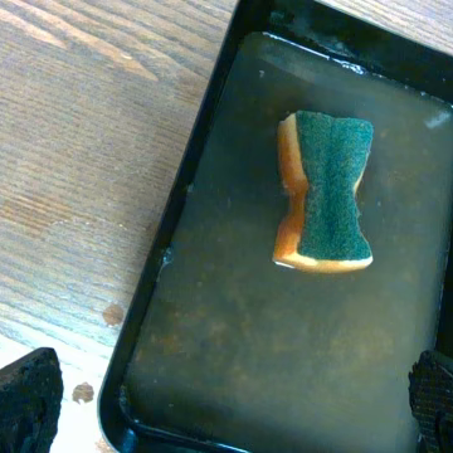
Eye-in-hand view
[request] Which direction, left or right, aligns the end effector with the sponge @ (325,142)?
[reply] right
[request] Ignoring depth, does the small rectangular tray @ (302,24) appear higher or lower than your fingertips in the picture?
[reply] higher
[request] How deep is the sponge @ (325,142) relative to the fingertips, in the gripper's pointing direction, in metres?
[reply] 0.167 metres
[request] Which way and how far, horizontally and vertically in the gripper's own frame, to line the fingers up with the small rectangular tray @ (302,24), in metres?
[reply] 0.042 metres right, 0.074 metres up
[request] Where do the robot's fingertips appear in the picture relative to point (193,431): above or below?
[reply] above
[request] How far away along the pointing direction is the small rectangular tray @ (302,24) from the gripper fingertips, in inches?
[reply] 8.9 inches
